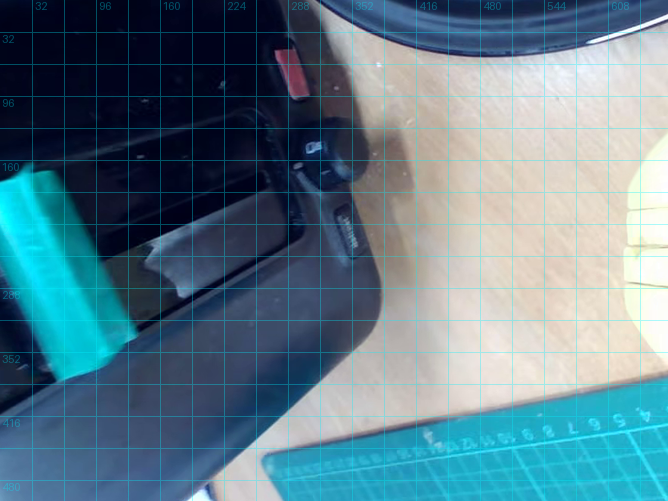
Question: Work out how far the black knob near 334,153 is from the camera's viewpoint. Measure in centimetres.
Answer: 28.5 cm

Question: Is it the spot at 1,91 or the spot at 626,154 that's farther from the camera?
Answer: the spot at 626,154

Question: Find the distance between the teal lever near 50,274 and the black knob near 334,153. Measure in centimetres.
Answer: 15.8 cm

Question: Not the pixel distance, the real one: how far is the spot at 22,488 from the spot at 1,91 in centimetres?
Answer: 12.9 cm

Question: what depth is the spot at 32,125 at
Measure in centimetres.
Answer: 19.1 cm

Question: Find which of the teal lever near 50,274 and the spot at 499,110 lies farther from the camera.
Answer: the spot at 499,110

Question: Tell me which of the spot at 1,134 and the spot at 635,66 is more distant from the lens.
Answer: the spot at 635,66

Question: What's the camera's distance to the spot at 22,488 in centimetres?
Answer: 17.6 cm

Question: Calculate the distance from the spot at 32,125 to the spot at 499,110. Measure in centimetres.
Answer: 21.7 cm

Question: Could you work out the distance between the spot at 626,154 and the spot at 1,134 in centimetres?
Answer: 26.0 cm

